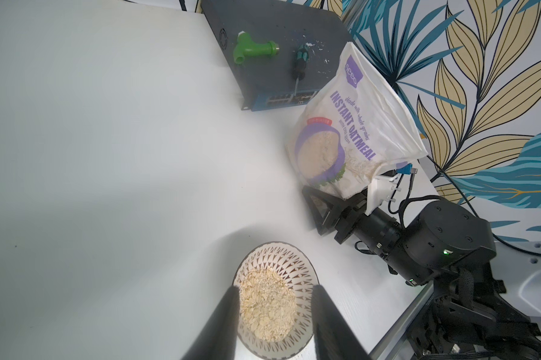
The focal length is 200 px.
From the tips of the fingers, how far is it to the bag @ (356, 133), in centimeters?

22.6 centimeters

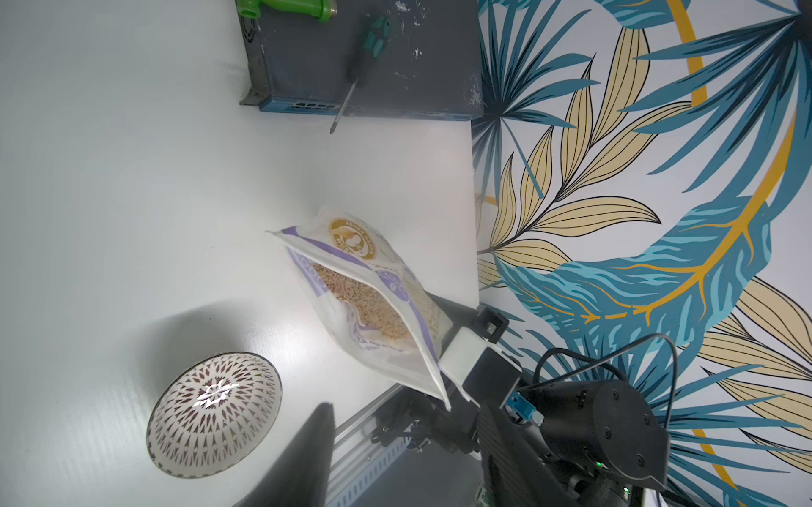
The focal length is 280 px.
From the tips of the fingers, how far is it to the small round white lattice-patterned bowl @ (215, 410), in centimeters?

32.7 centimeters

